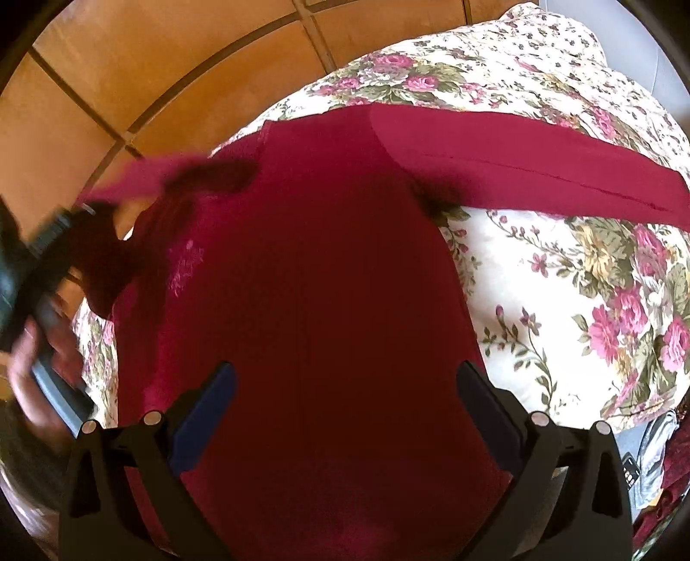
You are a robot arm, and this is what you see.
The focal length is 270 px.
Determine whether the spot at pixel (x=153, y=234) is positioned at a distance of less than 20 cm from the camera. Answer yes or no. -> No.
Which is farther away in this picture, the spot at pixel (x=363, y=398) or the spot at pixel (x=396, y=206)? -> The spot at pixel (x=396, y=206).
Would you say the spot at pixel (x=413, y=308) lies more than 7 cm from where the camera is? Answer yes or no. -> Yes.
